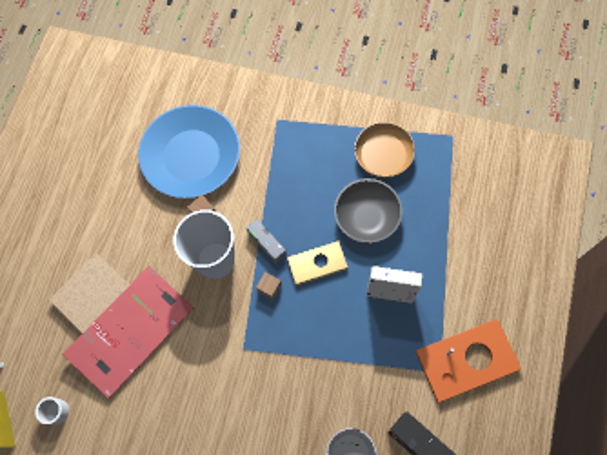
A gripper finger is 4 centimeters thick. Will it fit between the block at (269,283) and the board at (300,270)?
no
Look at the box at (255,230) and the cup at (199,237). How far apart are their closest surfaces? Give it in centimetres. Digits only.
3
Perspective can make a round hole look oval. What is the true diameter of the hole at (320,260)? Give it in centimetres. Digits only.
2
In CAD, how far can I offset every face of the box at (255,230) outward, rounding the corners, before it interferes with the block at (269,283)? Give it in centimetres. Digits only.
2
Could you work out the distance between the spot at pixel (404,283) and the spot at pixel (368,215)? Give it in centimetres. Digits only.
16
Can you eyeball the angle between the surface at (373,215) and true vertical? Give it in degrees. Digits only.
89
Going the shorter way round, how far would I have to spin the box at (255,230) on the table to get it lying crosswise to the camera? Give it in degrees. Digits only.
49
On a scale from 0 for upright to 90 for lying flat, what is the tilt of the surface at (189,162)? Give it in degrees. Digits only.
90
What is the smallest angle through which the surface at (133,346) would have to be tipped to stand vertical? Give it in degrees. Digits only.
78
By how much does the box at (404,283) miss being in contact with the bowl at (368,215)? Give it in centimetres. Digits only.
5
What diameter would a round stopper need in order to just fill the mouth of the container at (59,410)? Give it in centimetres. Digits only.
3
